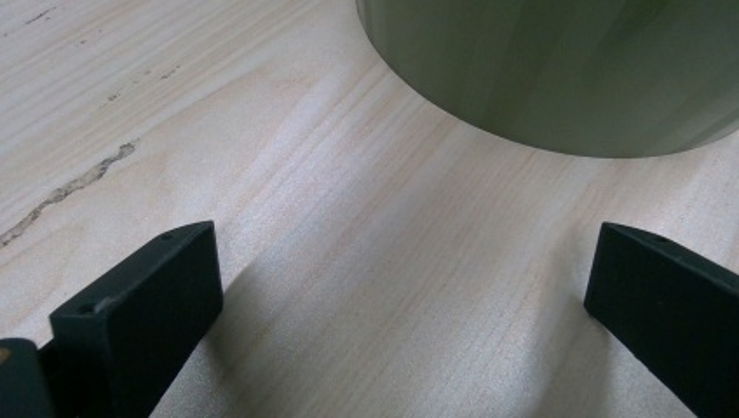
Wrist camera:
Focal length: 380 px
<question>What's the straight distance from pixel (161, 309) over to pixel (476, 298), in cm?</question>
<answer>about 7.2 centimeters</answer>
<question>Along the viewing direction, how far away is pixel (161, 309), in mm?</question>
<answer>about 64 millimeters</answer>
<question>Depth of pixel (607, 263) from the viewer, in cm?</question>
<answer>about 8.0 centimeters</answer>
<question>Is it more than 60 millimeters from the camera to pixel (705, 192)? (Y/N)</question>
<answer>Y</answer>
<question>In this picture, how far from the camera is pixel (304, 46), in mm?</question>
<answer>about 139 millimeters</answer>
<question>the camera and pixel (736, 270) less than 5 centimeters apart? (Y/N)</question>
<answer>N</answer>
